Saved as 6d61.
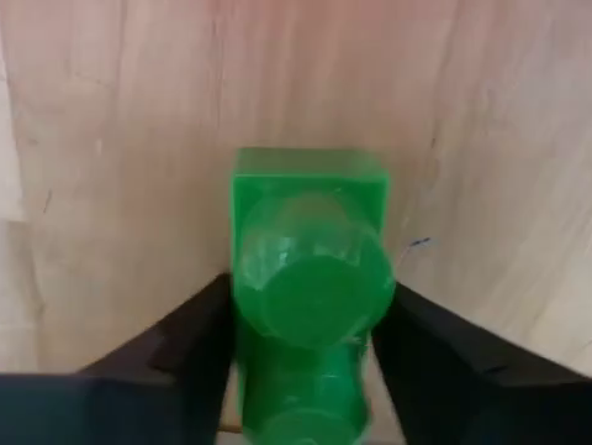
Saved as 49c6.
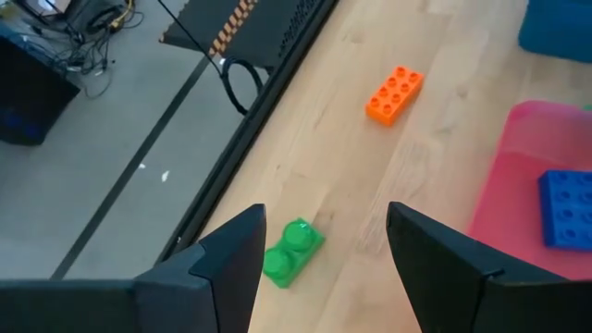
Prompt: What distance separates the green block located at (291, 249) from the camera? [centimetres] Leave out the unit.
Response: 27.8

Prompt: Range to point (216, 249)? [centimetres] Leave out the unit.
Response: 7.0

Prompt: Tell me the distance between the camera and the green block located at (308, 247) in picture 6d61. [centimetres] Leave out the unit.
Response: 7.0

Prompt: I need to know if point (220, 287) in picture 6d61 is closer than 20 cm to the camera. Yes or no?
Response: yes

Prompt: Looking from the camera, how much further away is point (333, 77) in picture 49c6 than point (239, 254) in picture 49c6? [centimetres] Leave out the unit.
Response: 30.4

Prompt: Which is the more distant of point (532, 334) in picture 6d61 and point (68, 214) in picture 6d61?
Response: point (532, 334) in picture 6d61

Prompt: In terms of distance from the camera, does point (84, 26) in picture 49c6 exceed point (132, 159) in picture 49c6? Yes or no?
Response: yes

